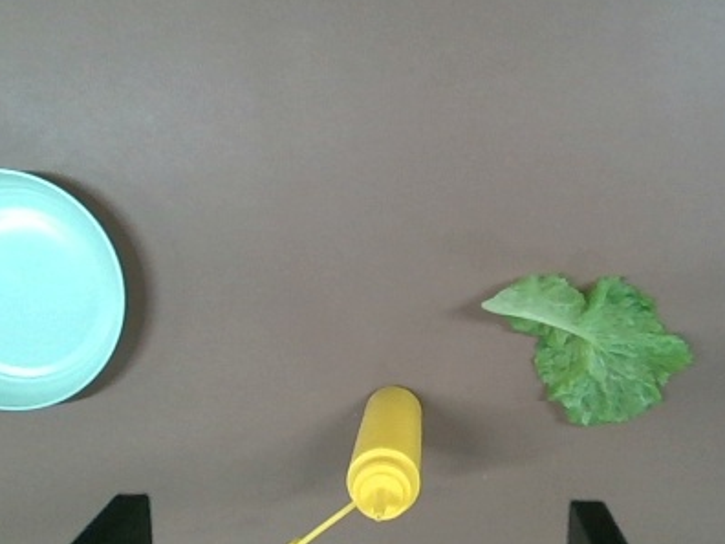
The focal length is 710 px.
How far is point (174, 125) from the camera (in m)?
0.568
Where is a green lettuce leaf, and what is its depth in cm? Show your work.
Location: (605, 354)
Endpoints: (548, 275), (647, 410)
Span in pixels = sqrt((647 - 548)^2 + (410 - 275)^2) = 167 px
Real span: about 13.8 cm
Distance = focal length * real span / span in pixels = 710 * 13.8 / 167 = 58.7 cm
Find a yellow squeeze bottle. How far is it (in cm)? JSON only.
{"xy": [385, 456], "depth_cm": 45.4}
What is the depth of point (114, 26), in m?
0.559
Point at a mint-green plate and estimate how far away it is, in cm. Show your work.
Location: (2, 277)
Endpoints: (5, 171), (5, 409)
Span in pixels = 409 - 171 = 238 px
Real span: about 19.6 cm
Distance = focal length * real span / span in pixels = 710 * 19.6 / 238 = 58.5 cm
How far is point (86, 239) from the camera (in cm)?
57.3
